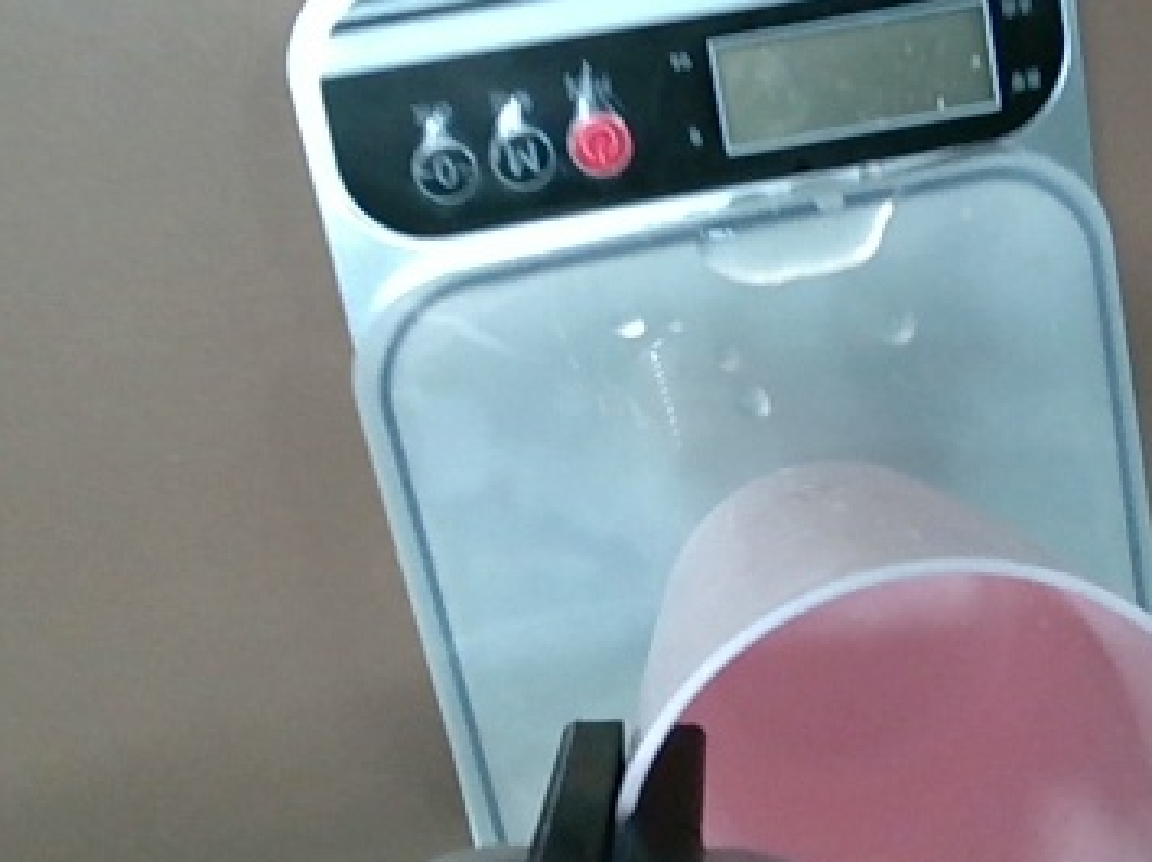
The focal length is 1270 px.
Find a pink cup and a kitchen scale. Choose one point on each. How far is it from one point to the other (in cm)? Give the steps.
Pink cup: at (948, 720), depth ≈ 22.2 cm
Kitchen scale: at (711, 196), depth ≈ 24.0 cm
Gap across the image ≈ 10.3 cm
Depth gap = 24.0 − 22.2 = 1.8 cm
Straight-line distance = √(gap across the image² + depth gap²) = √(10.3² + 1.8²) = 10.5 cm
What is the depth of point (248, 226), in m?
0.250
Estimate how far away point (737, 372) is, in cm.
23.5
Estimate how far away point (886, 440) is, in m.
0.240
